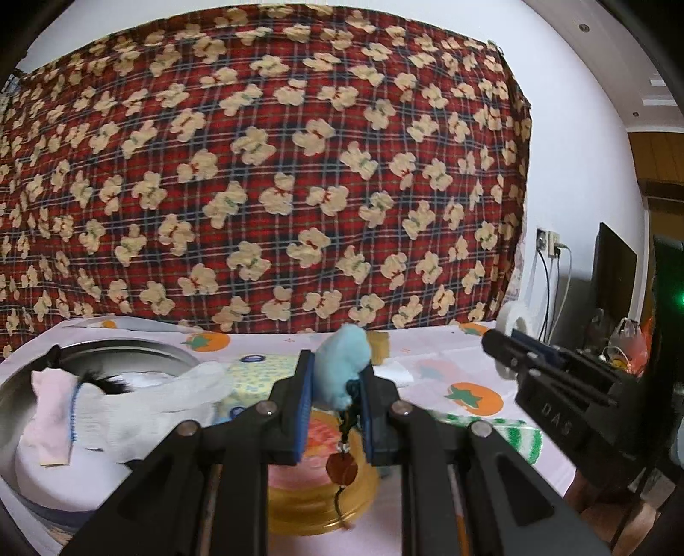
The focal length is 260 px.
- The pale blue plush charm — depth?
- Approximately 4.1 inches
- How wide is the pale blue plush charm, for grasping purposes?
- Approximately 0.8 inches
